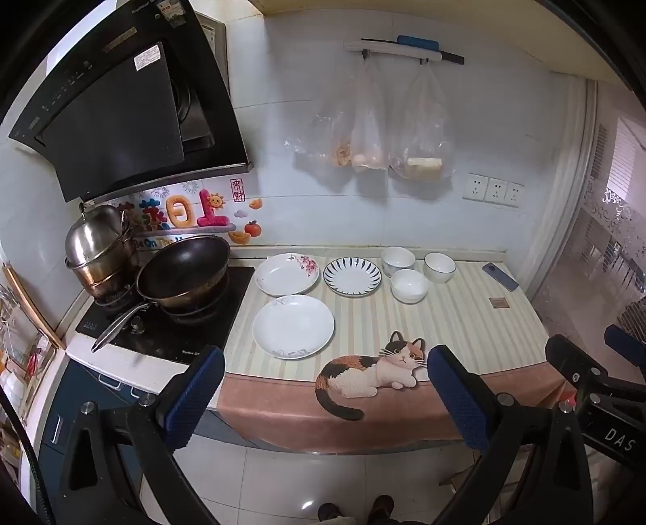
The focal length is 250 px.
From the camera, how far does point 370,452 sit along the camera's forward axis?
894 millimetres

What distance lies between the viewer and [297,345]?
588mm

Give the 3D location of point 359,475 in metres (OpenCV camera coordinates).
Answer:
(0.162, 0.934, 0.864)

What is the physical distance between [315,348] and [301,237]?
39.7 cm

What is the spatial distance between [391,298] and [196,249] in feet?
2.03

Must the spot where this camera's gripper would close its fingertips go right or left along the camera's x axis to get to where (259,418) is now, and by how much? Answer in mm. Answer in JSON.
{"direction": "left", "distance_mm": 139}

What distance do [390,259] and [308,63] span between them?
24.63 inches

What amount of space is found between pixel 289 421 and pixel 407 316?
0.41m

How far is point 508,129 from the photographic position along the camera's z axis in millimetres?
512

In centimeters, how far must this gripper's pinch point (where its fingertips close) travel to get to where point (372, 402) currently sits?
42.4

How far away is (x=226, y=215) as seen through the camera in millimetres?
779

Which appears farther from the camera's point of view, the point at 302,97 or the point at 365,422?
the point at 302,97

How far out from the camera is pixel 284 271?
810mm

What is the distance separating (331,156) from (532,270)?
821 millimetres

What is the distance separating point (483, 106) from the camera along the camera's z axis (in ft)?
1.58

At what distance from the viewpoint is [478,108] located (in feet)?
1.61

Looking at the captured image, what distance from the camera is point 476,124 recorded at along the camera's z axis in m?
0.53

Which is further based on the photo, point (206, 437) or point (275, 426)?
point (206, 437)

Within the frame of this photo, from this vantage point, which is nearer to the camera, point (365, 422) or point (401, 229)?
point (365, 422)

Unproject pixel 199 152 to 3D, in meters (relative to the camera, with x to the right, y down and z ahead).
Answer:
(-0.338, -0.328, 0.550)

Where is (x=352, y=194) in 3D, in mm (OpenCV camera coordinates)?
(84, -242, 720)

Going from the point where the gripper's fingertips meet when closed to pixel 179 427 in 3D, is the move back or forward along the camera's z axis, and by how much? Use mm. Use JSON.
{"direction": "back", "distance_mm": 64}

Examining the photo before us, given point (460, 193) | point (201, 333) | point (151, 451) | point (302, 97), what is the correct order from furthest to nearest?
point (460, 193), point (201, 333), point (302, 97), point (151, 451)

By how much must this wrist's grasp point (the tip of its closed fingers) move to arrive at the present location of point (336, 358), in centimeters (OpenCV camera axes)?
(2.7, 16.3, 42.6)

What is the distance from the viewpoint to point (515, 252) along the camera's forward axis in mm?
780

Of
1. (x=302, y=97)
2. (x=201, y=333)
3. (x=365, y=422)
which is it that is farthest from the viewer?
(x=201, y=333)

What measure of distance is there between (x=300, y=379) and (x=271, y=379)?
66mm
